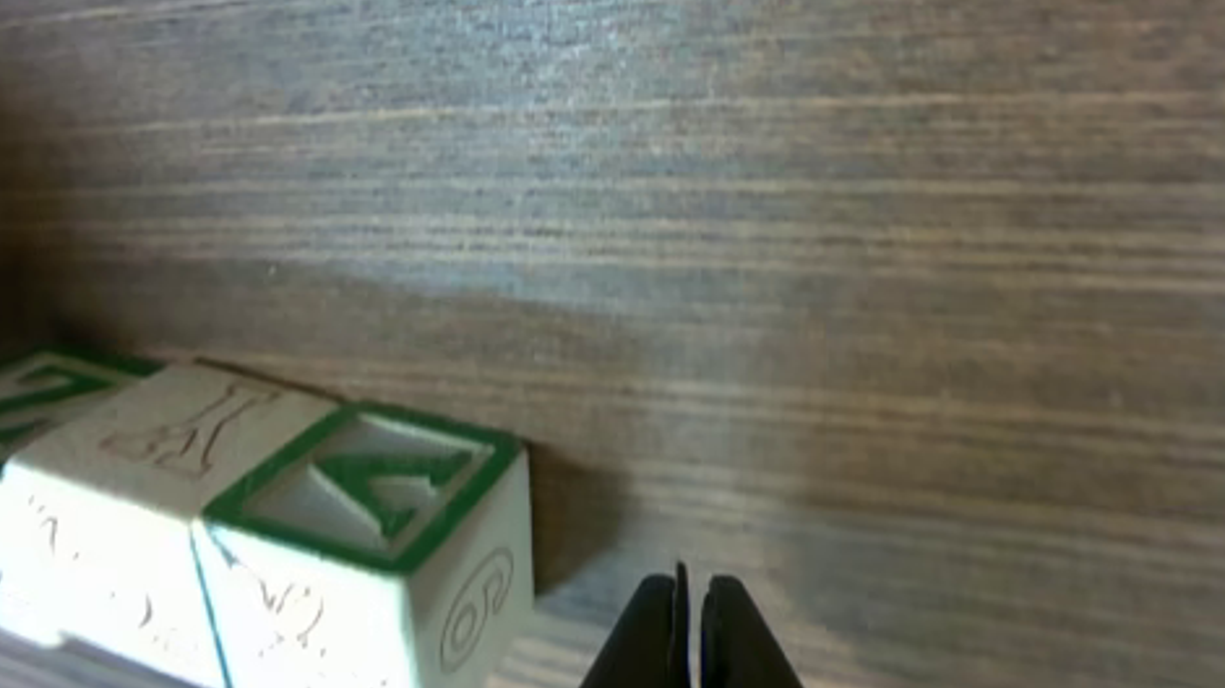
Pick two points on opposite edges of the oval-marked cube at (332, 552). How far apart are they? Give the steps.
Actual size ~ 4.3 cm
Edge pixels: (211, 506), (520, 624)
Apparent size = sqrt((520 - 211)**2 + (624 - 506)**2) = 331 px
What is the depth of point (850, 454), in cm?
10.1
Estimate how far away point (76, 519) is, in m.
0.105
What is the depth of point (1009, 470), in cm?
9.5
